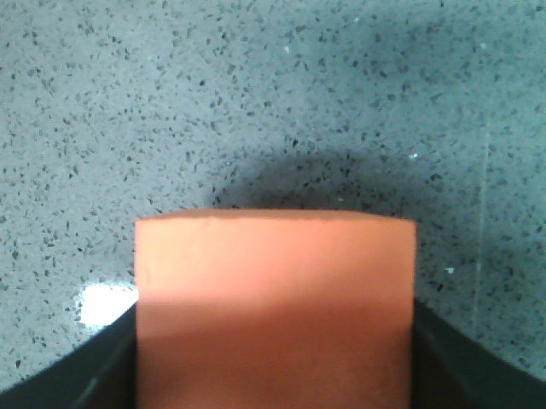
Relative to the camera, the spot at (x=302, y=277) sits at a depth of 8.6 cm.
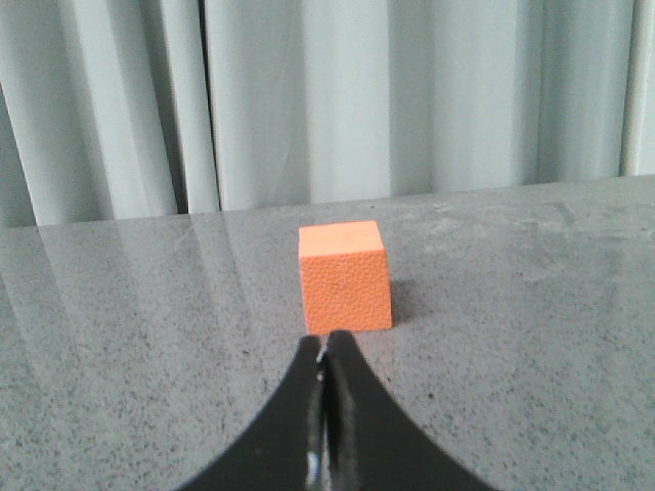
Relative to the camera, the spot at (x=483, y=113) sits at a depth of 64.3 cm.
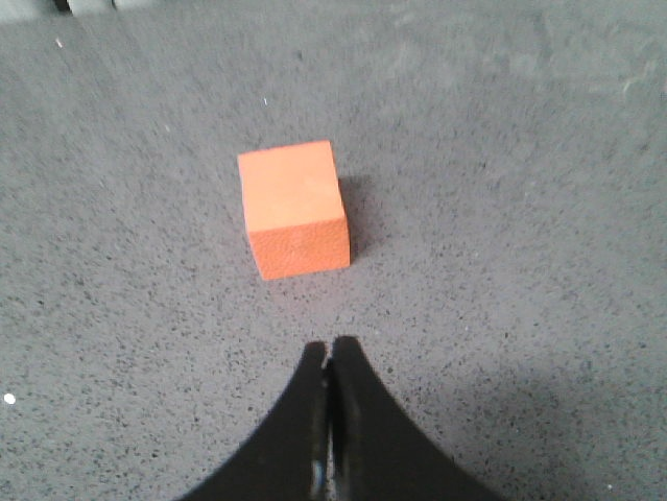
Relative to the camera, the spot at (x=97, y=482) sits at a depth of 28.0 cm.
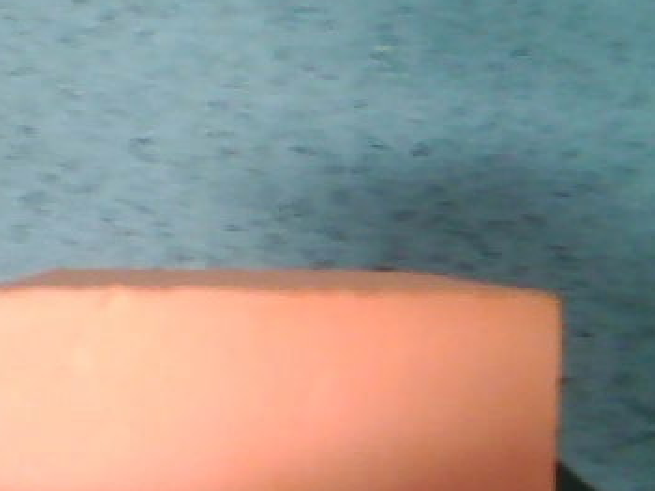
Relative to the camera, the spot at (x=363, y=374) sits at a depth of 8.6 cm.
